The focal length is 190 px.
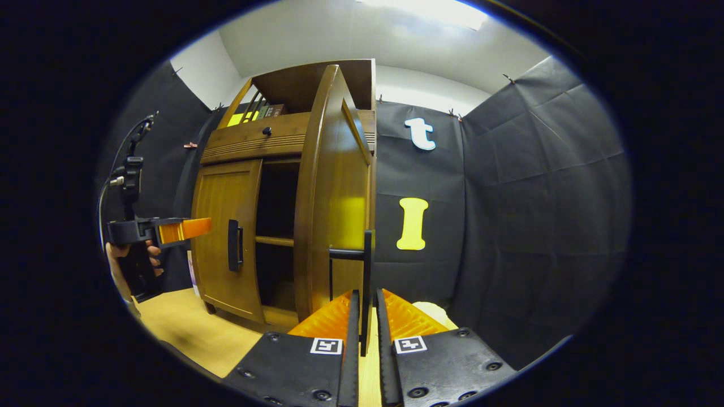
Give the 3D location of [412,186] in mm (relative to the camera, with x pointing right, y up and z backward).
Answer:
(275, 133, -981)

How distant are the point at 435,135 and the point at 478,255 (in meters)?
0.861

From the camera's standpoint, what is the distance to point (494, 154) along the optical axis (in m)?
0.730

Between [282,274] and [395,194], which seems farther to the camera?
[395,194]

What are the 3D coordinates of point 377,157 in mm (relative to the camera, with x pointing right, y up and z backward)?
(80, 319, -986)

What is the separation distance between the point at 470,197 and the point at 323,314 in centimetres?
107.9

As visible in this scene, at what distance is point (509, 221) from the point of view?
24.45 inches

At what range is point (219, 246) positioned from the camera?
0.361 metres

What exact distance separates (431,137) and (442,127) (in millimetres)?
151

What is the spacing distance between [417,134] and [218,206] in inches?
42.88

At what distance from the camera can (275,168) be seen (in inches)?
17.80

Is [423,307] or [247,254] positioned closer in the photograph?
[247,254]

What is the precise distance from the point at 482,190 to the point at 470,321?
0.861 meters

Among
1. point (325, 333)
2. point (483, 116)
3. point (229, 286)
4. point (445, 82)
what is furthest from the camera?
point (445, 82)

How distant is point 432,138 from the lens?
40.28 inches

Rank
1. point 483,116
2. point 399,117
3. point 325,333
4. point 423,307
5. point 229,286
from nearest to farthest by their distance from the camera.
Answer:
point 325,333, point 229,286, point 423,307, point 483,116, point 399,117

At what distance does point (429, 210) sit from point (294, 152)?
807mm

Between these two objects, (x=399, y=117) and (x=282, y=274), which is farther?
(x=399, y=117)

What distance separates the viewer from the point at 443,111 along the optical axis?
1.148 meters

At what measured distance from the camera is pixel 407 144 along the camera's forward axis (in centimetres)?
100.5

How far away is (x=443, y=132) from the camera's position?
1.038 m

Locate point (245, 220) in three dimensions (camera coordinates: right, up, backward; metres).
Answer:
(-0.284, -0.035, -0.373)

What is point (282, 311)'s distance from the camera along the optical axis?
48.8cm
